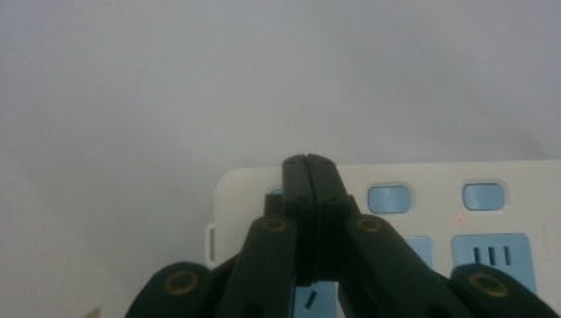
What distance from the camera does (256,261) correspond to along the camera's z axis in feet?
0.194

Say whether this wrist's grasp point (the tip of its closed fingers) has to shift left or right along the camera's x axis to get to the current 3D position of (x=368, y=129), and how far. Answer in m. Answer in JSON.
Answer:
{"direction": "right", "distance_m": 0.040}

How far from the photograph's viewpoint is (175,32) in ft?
0.534

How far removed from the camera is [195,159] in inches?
6.05

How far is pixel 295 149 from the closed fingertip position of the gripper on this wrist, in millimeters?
46

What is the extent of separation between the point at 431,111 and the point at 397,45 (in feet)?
0.142

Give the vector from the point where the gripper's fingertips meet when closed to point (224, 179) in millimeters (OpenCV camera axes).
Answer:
(-33, 2, 12)

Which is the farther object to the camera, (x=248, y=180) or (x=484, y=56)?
(x=484, y=56)

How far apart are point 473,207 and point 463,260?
2.3 cm

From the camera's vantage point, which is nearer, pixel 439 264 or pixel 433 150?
pixel 439 264

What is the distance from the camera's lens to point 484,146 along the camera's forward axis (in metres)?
0.161

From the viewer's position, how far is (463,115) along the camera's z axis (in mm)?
162

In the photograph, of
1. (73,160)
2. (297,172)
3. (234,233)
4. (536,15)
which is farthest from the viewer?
(536,15)

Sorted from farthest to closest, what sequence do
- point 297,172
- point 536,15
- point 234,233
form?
1. point 536,15
2. point 234,233
3. point 297,172

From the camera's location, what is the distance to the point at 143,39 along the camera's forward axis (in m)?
0.162

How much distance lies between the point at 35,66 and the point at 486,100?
25.4cm

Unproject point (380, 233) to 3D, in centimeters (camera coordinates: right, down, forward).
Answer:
(2.4, 1.8, 6.9)

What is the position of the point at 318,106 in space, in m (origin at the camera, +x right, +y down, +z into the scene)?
(0.021, -0.029, 0.160)

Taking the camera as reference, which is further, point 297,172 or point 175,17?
point 175,17

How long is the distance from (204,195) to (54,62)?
4.40 inches

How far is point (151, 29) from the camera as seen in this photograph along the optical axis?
16.3 centimetres

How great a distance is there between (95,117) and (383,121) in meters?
0.157

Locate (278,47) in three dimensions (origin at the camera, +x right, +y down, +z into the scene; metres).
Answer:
(-0.001, -0.064, 0.164)

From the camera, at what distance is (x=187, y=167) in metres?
0.153

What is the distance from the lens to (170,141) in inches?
6.09

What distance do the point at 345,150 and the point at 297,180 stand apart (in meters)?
0.076

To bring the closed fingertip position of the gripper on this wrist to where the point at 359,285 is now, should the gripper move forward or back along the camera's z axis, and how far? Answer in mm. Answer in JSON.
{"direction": "back", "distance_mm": 48}
